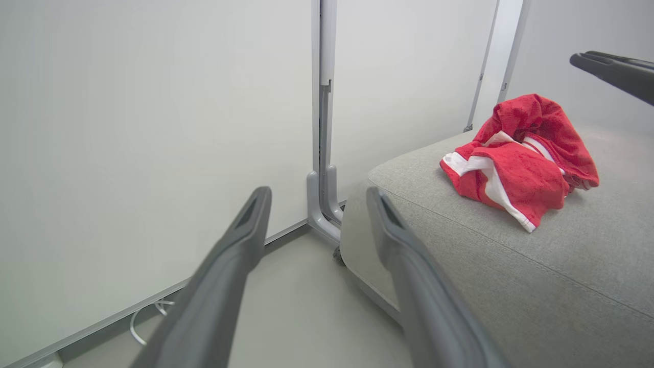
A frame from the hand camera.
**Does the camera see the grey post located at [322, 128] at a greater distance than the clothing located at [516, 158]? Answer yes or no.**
Yes

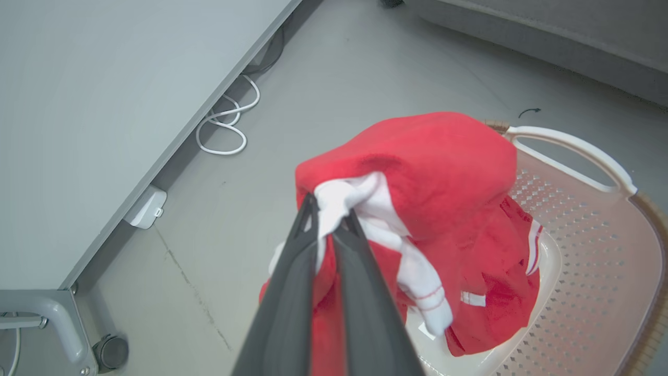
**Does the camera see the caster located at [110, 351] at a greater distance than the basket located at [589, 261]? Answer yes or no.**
Yes

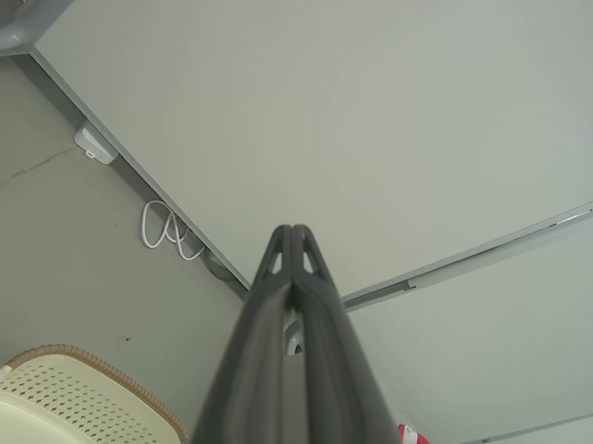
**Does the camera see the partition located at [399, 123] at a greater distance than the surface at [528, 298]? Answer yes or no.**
No

